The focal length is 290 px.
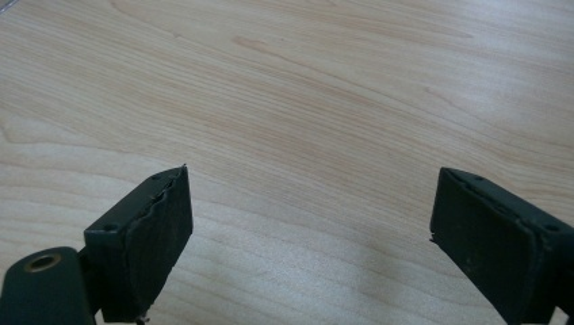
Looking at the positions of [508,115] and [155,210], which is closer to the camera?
[155,210]

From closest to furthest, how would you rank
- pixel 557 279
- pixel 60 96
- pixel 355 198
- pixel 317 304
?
1. pixel 557 279
2. pixel 317 304
3. pixel 355 198
4. pixel 60 96

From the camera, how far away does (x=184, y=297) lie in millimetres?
113

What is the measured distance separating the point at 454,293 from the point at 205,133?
131 mm

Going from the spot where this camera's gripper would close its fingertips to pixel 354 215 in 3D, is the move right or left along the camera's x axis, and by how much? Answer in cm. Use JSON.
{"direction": "right", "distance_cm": 2.1}

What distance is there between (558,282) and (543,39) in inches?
8.04

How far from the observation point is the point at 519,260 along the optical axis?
0.064 meters

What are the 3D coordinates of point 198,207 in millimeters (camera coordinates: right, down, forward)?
(-39, 20, 130)

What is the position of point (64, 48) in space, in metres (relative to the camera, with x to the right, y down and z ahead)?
(-0.132, -0.068, 0.173)

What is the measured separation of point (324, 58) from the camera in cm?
17.7

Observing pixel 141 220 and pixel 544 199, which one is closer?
pixel 141 220

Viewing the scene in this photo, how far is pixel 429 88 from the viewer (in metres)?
0.168

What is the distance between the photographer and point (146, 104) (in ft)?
0.509

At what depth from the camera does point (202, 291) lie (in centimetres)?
11.4

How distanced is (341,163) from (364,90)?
50 millimetres

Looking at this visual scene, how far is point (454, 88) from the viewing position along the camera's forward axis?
0.169 m

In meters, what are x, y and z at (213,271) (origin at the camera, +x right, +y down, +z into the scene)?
(-0.029, 0.043, 0.117)

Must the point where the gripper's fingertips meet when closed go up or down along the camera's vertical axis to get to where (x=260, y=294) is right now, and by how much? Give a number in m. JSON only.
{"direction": "down", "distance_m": 0.043}

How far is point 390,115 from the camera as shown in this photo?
158 mm

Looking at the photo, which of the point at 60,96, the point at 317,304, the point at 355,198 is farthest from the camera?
the point at 60,96

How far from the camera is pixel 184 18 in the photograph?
0.190 metres

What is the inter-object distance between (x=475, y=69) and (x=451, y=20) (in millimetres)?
45

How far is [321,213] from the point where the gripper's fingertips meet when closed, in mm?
24

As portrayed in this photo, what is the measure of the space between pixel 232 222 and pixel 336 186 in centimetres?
5.0

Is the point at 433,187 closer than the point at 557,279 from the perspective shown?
No

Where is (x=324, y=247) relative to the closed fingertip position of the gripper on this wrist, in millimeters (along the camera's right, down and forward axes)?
(7, 27, 11)
